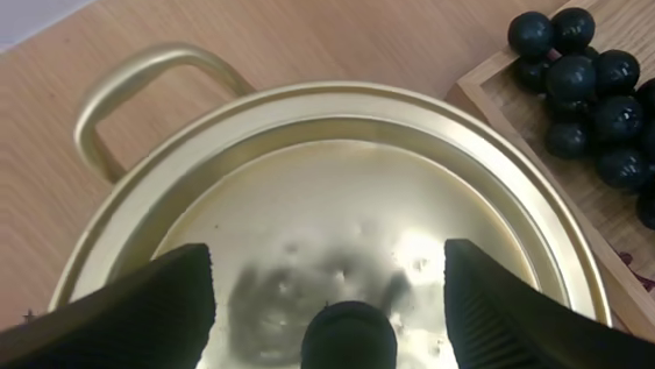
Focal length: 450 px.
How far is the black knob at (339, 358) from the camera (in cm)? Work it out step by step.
Actual size ≈ 2.4 cm
Opposite edges: (300, 356), (395, 362)
Apparent size = sqrt((395 - 300)^2 + (362 - 356)^2) = 95 px
Depth = focal length * actual size / apparent size = 450 * 2.4 / 95 = 11.4 cm
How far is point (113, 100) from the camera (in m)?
0.13
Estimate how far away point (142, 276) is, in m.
0.10
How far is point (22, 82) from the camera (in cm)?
21.7
